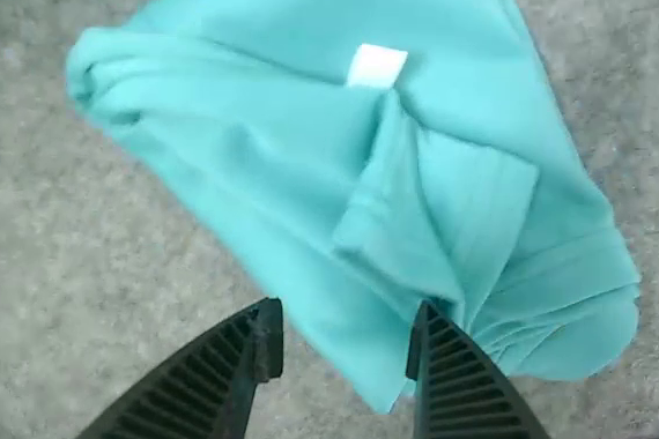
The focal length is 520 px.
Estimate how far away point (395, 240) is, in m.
0.149
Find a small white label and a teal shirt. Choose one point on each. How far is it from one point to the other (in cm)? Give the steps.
Small white label: at (377, 64), depth ≈ 16.4 cm
Teal shirt: at (341, 161), depth ≈ 14.9 cm
Offset in the image plane ≈ 3.4 cm
Depth offset = 16.4 - 14.9 = 1.5 cm
Distance = √(offset in the image plane² + depth offset²) = √(3.4² + 1.5²) = 3.7 cm
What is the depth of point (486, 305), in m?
0.174
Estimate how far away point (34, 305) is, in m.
0.198
